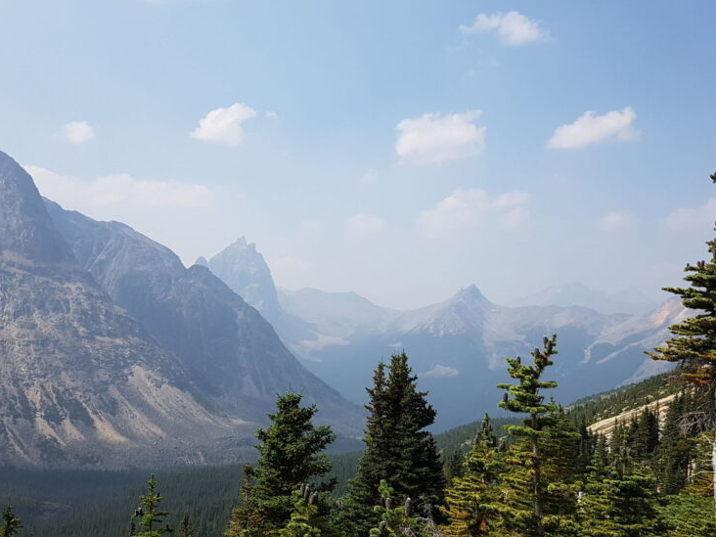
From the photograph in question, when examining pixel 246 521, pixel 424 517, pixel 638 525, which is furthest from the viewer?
pixel 424 517

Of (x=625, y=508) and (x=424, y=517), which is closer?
(x=625, y=508)

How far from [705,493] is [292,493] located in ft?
135

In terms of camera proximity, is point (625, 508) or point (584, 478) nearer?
point (625, 508)

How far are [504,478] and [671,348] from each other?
564 inches

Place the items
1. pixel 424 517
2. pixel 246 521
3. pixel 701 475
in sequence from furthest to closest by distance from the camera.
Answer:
1. pixel 701 475
2. pixel 424 517
3. pixel 246 521

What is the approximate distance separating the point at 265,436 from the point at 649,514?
19.6 metres

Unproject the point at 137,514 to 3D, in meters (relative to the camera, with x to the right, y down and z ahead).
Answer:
(-12.54, 14.07, 28.78)

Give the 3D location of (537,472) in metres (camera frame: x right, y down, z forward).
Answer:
(7.43, 8.55, 21.44)

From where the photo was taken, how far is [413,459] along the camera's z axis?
43200mm

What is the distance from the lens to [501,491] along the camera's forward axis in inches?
926

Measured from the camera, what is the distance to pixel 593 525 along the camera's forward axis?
2310cm

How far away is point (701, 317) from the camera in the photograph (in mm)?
28801

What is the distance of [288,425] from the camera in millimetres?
30064

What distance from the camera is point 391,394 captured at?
1779 inches

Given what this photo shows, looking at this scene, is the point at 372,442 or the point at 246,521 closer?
the point at 246,521

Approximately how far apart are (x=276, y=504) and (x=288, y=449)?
2.88m

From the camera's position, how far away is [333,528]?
25.5m

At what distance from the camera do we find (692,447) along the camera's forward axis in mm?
41193

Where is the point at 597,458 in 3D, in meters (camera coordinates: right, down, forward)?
(12.24, 9.81, 26.57)

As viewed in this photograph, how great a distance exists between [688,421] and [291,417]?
23524 mm

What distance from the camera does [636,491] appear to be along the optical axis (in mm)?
23421

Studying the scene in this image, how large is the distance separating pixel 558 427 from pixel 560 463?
1.75 meters
